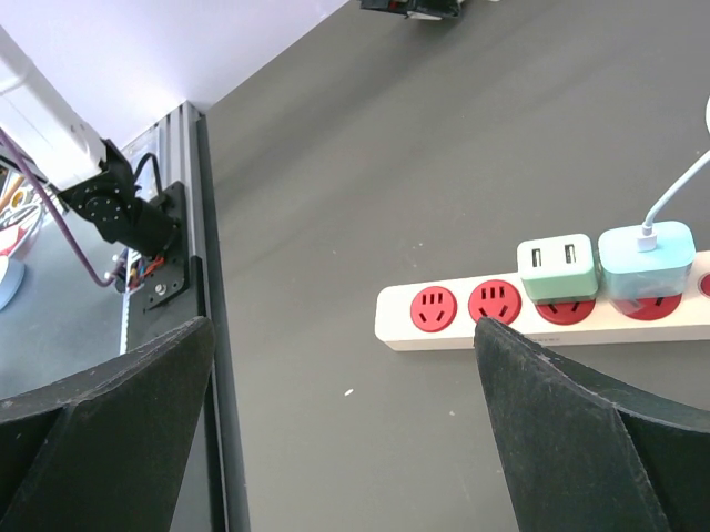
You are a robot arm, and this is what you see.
The side-to-side move that centers the gripper on the teal charger at pixel (635,274) is 15.4 cm right.
Measured against the claw, the white socket strip lies right.
In the gripper's forward direction, the gap from the tips to the white socket strip measures 6.3 cm.
The gap between the jaw tips and the white adapter at pixel (556,266) is about 15.5 cm.
Along where the gripper points, the separation between its tips and the teal charger at pixel (635,274) is 6.5 cm.
